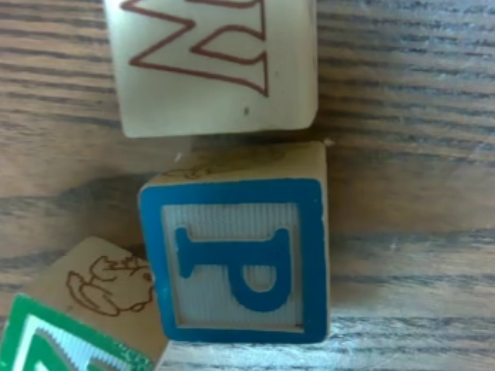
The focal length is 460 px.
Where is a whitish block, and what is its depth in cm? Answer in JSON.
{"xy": [215, 40], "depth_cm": 6.5}
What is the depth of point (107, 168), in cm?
10.8
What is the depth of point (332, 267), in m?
0.107
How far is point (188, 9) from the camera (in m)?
0.064
